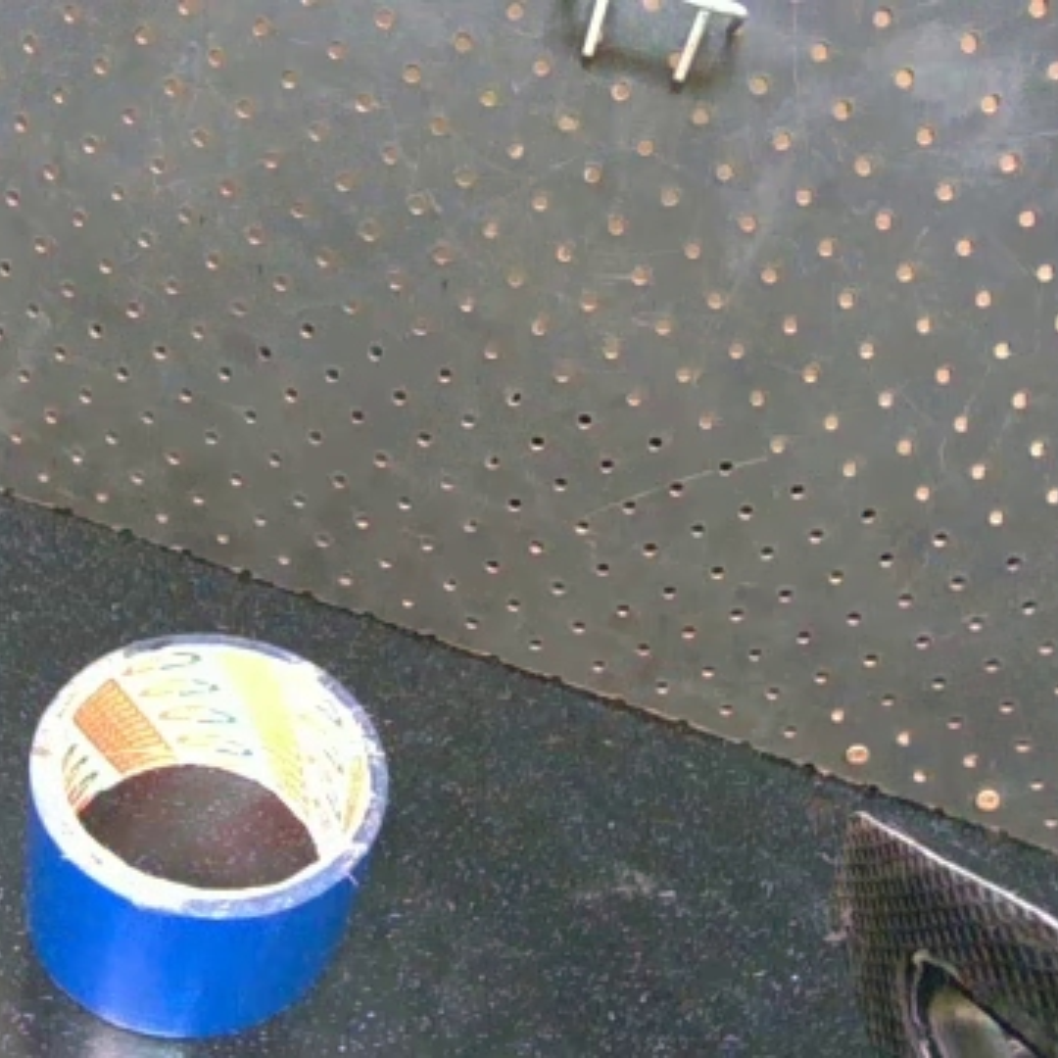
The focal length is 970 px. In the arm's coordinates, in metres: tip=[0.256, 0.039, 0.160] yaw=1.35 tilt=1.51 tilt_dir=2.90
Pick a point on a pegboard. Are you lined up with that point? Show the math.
Pegboard: pixel (633, 442)
Going straight down, the gripper lands: below the picture
Offset right in the picture ≈ 0.094 m
Offset up in the picture ≈ 0.234 m
Picture right, in the arm's axes = (cos(yaw), sin(yaw)) = (cos(1.35), sin(1.35)) = (0.219, 0.976)
Picture up, in the arm's axes = (-sin(yaw), cos(yaw)) = (-0.976, 0.219)
Move = offset right × picture right + offset up × picture up = 0.094 × (0.219, 0.976) + 0.234 × (-0.976, 0.219) = (-0.208, 0.143) m
Goal = tip + move = (0.256, 0.039) + (-0.208, 0.143) = (0.048, 0.182) m
Distance to move = √((-0.208)² + 0.143²) = 0.252 m
Lined up (within 0.02 m)? 0.252 ≥ 0.02, so no
